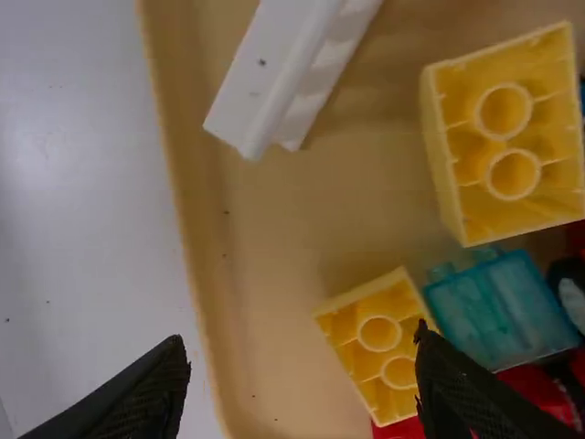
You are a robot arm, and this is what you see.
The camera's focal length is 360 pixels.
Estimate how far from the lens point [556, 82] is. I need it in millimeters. 84mm
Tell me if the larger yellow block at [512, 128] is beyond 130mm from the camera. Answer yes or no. no
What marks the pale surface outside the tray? Small scattered dark specks
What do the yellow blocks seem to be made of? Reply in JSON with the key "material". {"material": "plastic"}
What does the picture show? A close view into a tan tray holding yellow, teal, red and white toy building pieces, with dark gripper tips at the bottom edge.
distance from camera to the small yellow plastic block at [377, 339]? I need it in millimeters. 111mm
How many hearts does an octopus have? An octopus has three hearts.
